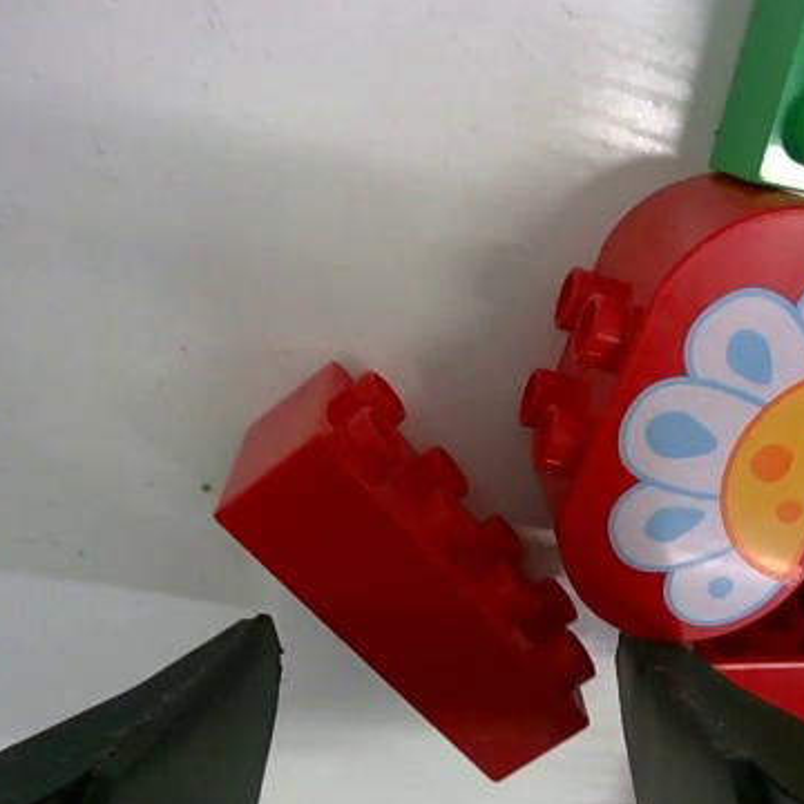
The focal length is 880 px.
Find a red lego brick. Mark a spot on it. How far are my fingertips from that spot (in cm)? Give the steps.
Where the fingertips would meet: pixel (444, 639), depth ≈ 14.9 cm
Red lego brick: pixel (358, 519), depth ≈ 11.9 cm
Forward = object depth - fingertip depth = 11.9 - 14.9 = -3.0 cm
Right of the fingertips ≈ -1.0 cm
Down from the fingertips ≈ -2.0 cm
Total distance = sqrt(forward^2 + right^2 + down^2) = sqrt((-3.0)^2 + (-1.0)^2 + (-2.0)^2) = 3.7 cm
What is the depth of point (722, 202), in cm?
11.2
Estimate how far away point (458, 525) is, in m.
0.13
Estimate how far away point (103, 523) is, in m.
0.15
